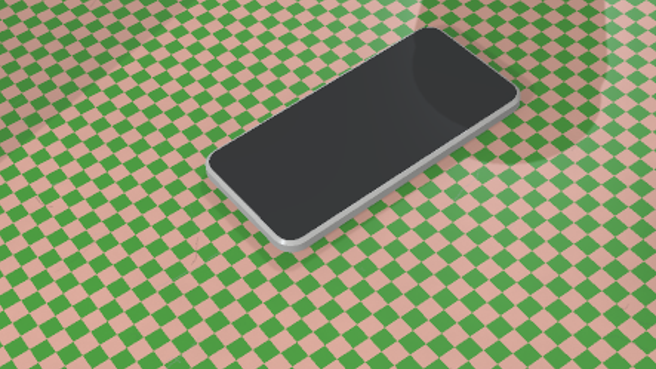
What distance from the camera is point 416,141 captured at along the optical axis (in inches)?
20.96

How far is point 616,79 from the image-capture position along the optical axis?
1.853 feet

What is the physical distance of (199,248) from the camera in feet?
1.663

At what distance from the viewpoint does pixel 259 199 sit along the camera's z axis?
0.513 meters

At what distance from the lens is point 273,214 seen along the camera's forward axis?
50.7 cm

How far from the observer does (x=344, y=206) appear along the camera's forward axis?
0.508 meters

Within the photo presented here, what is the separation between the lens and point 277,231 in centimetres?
50.0

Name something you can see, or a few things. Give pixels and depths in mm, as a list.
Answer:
- phone (360, 137): 536 mm
